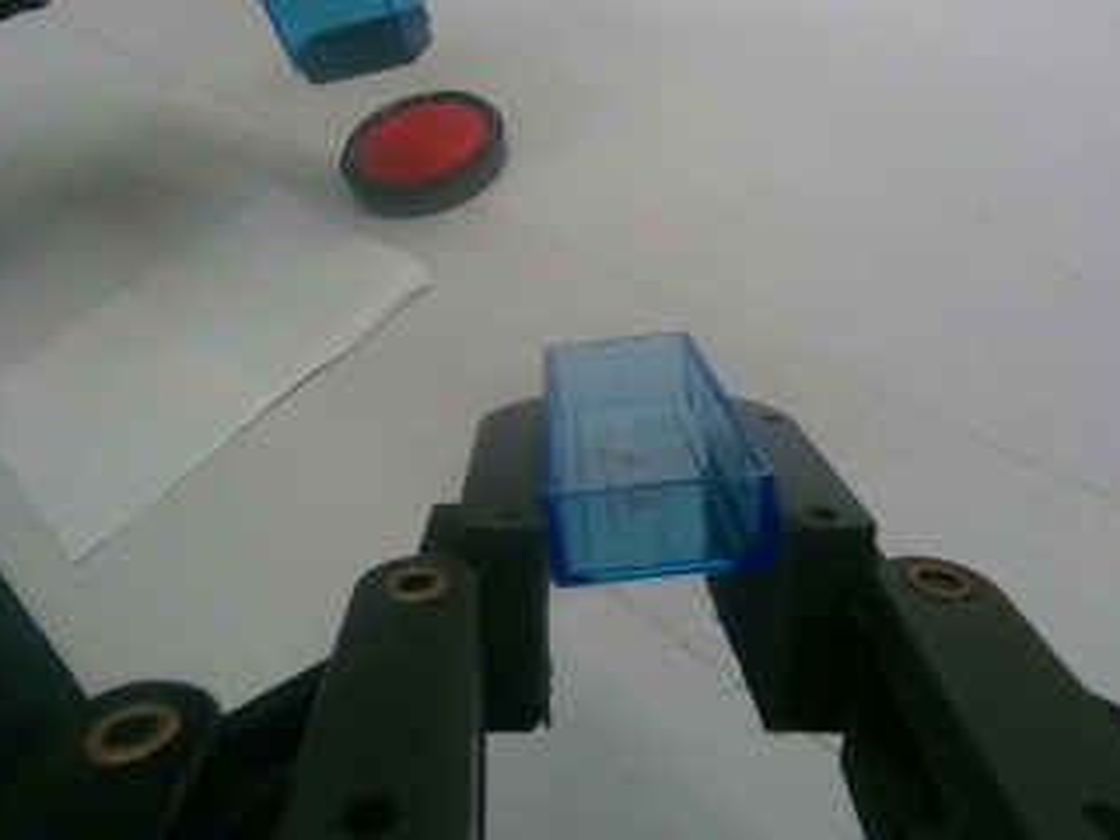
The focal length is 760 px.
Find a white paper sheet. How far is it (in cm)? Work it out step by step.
Pixel: (124, 404)
Edges: (21, 482), (345, 227)
Span in pixels = √((345 - 21)² + (482 - 227)²) = 412 px
Actual span ≈ 14.5 cm
Distance = focal length × actual span / span in pixels = 760 × 14.5 / 412 = 26.7 cm
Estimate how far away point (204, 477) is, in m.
0.24
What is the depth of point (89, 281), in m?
0.31
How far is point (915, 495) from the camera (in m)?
0.20
